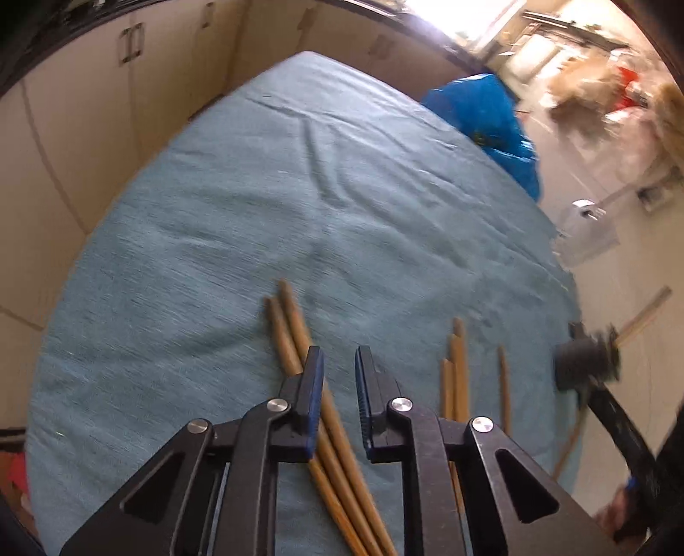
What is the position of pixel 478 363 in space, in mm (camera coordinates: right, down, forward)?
(121, 68, 200)

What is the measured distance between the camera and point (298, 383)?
0.296 feet

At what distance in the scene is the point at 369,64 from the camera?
93.4 cm

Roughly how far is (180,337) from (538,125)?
131.1 centimetres

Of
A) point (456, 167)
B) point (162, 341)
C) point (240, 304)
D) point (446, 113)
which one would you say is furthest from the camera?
point (446, 113)

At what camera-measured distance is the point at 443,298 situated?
20.7cm

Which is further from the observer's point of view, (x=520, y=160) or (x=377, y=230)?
(x=520, y=160)

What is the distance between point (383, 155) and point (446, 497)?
0.915 feet

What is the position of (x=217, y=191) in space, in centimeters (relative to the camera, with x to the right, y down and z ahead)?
(-8.3, -6.5, 15.7)

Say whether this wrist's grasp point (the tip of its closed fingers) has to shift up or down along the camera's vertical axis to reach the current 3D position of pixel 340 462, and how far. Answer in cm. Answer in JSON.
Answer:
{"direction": "down", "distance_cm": 6.6}

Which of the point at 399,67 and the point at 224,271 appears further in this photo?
the point at 399,67

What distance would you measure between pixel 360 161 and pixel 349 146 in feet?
0.07

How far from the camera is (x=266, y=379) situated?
0.431 feet

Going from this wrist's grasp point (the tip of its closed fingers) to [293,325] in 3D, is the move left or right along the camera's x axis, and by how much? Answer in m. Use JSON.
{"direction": "left", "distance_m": 0.026}

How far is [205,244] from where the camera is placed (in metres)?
0.14

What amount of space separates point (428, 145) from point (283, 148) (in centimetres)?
21.2

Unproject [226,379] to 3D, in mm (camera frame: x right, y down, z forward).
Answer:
(-59, 48, 122)

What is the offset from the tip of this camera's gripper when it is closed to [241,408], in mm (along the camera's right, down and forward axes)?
(-51, 29, -11)

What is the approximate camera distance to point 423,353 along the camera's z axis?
0.587ft

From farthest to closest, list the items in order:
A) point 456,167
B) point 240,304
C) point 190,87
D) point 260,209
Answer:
point 190,87 > point 456,167 > point 260,209 > point 240,304

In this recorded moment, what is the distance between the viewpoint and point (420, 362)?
17.5 cm

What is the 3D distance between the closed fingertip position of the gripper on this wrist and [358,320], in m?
0.04

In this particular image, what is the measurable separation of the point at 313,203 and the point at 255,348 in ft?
0.37

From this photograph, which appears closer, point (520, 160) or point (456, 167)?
point (456, 167)

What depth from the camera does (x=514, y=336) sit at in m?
0.24

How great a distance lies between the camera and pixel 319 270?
16.8 cm

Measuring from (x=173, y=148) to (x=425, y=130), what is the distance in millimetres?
329
